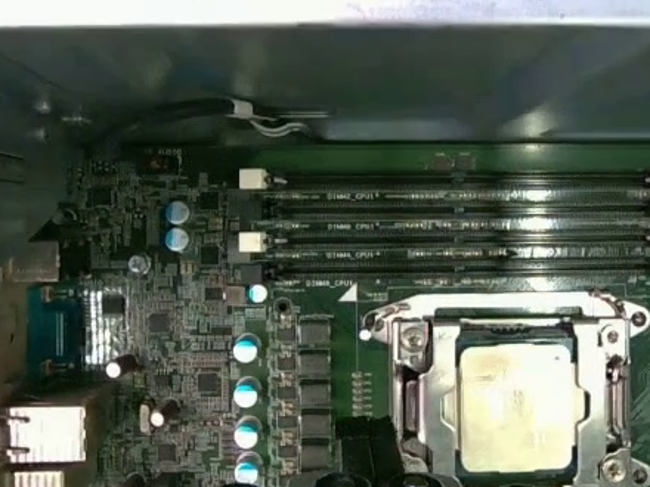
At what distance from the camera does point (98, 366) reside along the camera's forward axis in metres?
0.204

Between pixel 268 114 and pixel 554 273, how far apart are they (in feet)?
0.376

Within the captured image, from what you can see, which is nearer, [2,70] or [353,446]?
[2,70]

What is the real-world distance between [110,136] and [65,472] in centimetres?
10.5

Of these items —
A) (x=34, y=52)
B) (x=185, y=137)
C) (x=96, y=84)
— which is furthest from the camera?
(x=185, y=137)

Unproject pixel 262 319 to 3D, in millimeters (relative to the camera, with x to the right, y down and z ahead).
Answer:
(-22, 26, 205)

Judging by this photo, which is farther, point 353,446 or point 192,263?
point 192,263

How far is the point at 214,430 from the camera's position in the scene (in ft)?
0.677

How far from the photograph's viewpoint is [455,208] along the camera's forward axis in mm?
204

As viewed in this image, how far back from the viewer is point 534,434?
0.201 meters

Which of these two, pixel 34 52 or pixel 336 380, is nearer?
pixel 34 52

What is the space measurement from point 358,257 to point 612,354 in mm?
94

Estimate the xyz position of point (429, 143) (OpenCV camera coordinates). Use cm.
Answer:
(3.6, -3.5, 20.2)

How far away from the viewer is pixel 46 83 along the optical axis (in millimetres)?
121

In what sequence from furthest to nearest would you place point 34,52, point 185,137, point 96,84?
point 185,137, point 96,84, point 34,52

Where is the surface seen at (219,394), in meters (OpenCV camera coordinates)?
(-0.036, 0.052, 0.206)

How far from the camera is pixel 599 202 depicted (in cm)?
20.4

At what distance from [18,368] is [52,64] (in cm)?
11.5

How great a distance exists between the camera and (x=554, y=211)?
0.205 m

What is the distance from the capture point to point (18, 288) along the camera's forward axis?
18.4 cm

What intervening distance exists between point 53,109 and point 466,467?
167 mm

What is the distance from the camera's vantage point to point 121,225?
0.667ft

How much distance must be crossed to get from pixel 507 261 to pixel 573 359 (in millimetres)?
40
